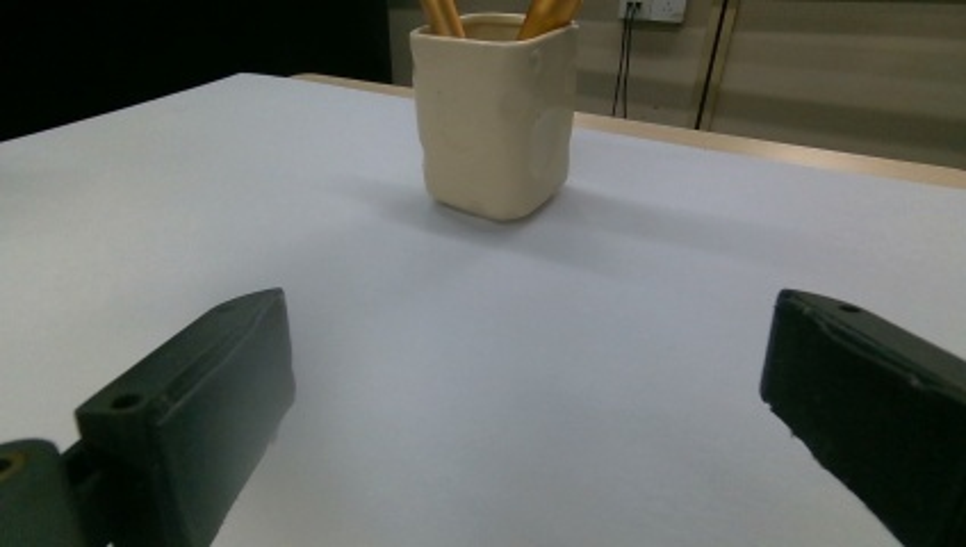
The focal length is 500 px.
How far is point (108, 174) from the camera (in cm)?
40.6
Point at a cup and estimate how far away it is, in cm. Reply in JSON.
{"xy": [495, 110], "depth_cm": 26.9}
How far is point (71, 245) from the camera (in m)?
0.32
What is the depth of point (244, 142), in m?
0.45
